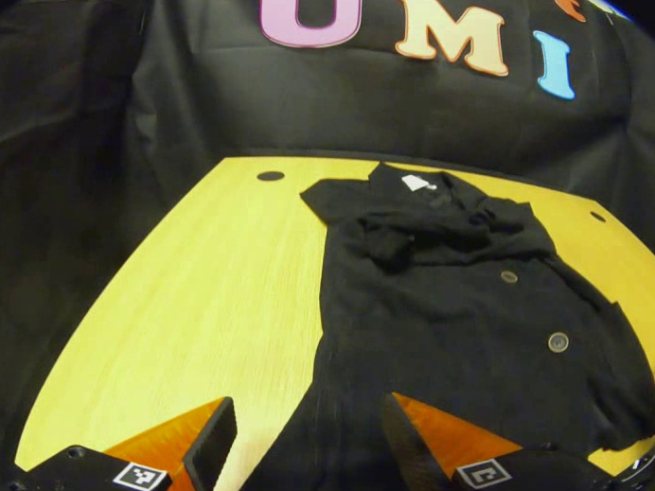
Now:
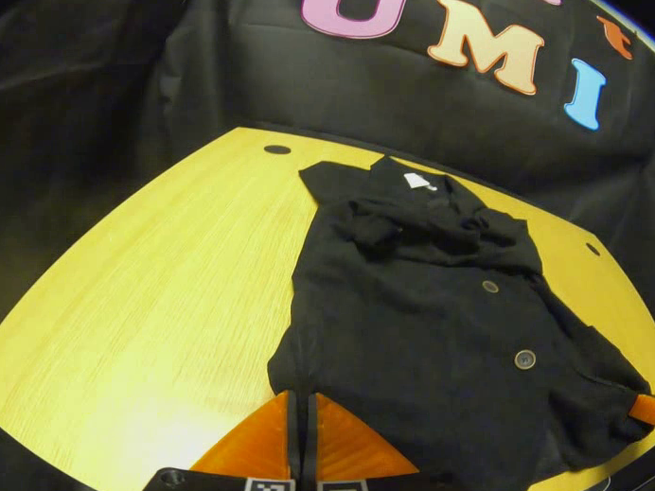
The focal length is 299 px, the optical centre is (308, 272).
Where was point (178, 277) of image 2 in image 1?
[206, 327]
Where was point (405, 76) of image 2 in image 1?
[378, 77]
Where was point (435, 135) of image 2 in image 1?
[421, 132]
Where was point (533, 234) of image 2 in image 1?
[538, 214]
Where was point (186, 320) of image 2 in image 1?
[225, 369]
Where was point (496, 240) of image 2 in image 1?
[505, 229]
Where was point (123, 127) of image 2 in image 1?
[111, 174]
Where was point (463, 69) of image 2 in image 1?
[433, 61]
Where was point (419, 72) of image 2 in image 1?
[391, 71]
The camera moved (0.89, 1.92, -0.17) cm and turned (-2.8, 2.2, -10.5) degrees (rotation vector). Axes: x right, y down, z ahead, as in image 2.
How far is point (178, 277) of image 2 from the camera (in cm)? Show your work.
Match in image 1: (206, 327)
Lens distortion: too large to triangulate
Depth: about 24.7 cm
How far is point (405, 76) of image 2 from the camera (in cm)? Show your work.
Match in image 1: (378, 77)
Lens distortion: too large to triangulate
Depth: about 58.7 cm
